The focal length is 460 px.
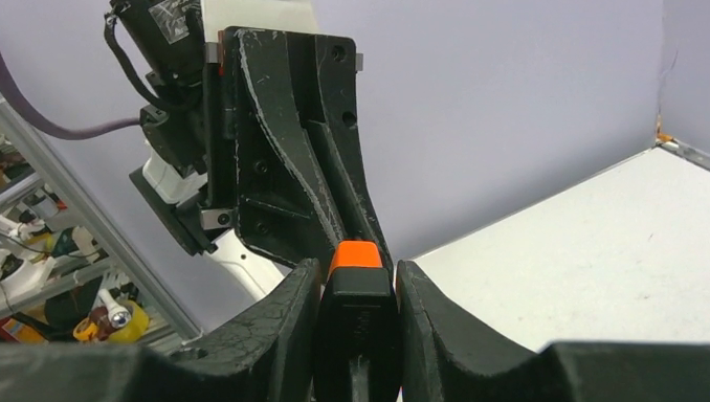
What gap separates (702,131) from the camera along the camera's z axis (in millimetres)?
839

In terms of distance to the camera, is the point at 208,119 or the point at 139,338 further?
the point at 139,338

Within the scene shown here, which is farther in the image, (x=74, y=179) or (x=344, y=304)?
(x=74, y=179)

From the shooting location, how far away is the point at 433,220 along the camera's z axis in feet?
2.977

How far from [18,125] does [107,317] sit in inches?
18.76

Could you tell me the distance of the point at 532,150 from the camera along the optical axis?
890mm

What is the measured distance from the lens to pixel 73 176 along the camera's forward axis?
67.0 cm

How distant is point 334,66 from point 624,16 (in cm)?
82.0

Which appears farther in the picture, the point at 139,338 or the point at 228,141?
the point at 139,338

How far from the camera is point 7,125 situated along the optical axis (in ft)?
1.972

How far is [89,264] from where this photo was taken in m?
1.231

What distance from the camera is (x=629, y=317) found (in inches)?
24.91

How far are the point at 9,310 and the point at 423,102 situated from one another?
1221 mm

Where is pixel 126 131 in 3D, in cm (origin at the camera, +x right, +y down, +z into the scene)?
(-33.1, -10.1, 66.6)

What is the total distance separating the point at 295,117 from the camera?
196 mm

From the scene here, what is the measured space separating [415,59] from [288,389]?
728 millimetres

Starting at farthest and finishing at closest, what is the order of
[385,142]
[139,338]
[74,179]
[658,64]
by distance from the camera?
[139,338], [658,64], [385,142], [74,179]

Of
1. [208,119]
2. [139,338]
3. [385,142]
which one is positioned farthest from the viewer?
[139,338]

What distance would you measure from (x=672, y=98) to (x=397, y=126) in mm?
564

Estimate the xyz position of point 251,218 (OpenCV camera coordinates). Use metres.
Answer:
(-0.048, 0.008, 0.214)

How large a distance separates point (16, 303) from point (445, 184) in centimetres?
115.9

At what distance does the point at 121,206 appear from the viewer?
715 millimetres

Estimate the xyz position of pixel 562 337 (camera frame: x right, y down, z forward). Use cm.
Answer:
(30.2, 19.9, 64.5)
